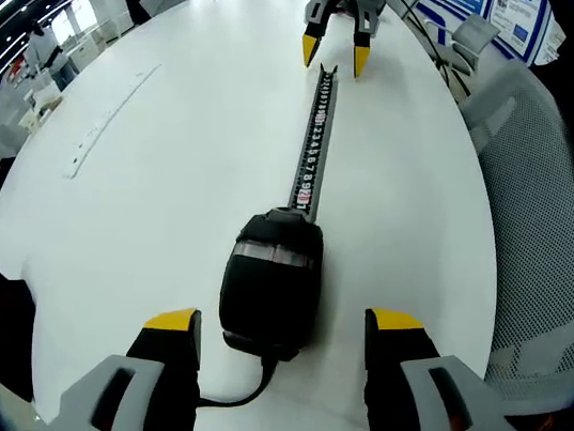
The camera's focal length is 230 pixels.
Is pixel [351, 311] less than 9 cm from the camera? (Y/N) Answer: N
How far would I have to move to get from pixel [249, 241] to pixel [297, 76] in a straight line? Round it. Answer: About 30 cm
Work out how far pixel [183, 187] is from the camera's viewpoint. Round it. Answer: About 22 cm
